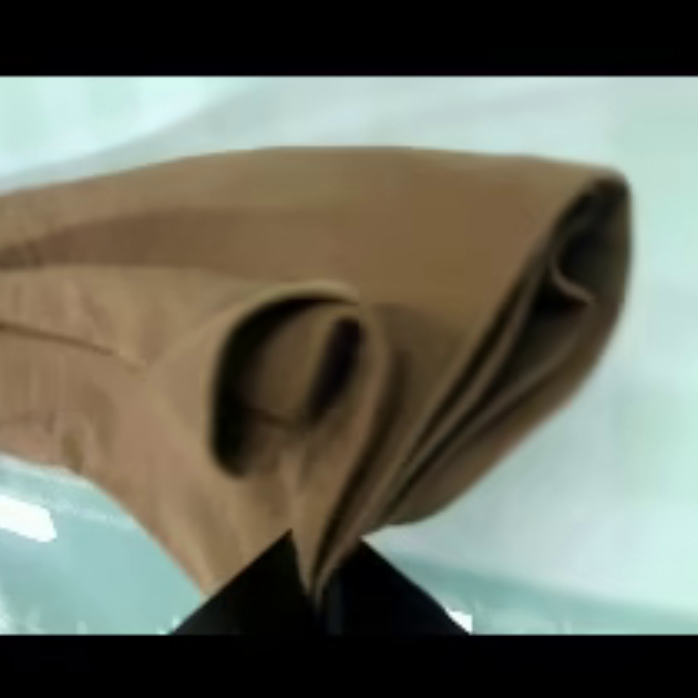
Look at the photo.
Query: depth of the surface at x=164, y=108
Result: 320 millimeters
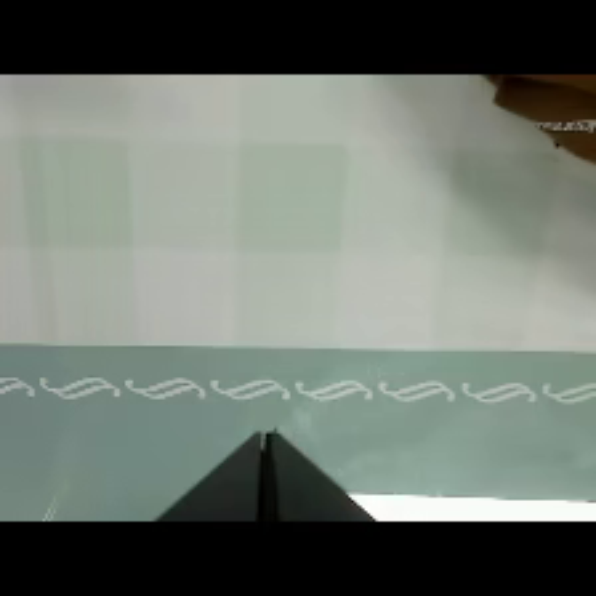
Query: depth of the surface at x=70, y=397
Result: 266 millimeters
